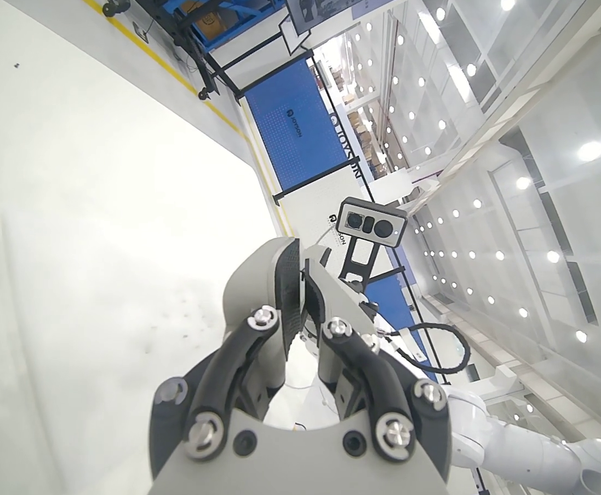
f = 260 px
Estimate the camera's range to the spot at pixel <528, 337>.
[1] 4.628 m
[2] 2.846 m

1

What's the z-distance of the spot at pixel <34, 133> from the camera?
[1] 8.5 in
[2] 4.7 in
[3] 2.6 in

1

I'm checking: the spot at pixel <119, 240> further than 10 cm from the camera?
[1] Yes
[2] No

1

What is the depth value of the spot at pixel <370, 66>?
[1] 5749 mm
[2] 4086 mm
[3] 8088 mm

1

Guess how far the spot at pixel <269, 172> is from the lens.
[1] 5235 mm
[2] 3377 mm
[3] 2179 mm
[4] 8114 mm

2

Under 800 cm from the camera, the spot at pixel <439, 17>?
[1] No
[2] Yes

2

